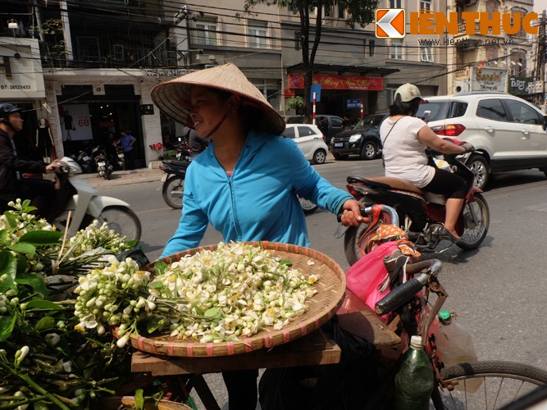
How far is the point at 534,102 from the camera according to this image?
1201 inches

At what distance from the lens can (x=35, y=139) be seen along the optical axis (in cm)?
1559

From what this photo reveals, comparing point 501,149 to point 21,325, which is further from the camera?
point 501,149

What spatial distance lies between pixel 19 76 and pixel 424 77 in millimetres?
24535

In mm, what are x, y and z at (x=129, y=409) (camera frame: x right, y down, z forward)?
(-410, 585, 1229)

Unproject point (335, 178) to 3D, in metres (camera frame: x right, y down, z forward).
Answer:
(1.59, -0.69, 11.21)

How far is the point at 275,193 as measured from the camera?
198cm

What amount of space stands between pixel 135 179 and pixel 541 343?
40.1 ft

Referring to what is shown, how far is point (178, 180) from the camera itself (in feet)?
26.8

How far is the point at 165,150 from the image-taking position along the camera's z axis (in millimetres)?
17835

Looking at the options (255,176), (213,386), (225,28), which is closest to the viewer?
(255,176)

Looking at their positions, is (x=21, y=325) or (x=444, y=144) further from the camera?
(x=444, y=144)

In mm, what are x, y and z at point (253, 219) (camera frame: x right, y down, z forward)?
(-90, 65, 1967)

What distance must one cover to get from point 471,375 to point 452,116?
6.89 m

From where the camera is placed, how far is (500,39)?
3301 cm

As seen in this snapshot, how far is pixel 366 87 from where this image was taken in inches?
1016

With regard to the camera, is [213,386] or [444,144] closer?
[213,386]

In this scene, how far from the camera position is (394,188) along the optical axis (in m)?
4.26

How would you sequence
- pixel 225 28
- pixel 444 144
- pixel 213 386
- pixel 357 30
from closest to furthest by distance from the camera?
pixel 213 386
pixel 444 144
pixel 225 28
pixel 357 30

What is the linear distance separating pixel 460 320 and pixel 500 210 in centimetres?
409

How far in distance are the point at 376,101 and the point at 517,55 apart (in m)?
16.4

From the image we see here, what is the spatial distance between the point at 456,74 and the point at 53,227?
110ft

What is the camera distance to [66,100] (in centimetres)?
1581
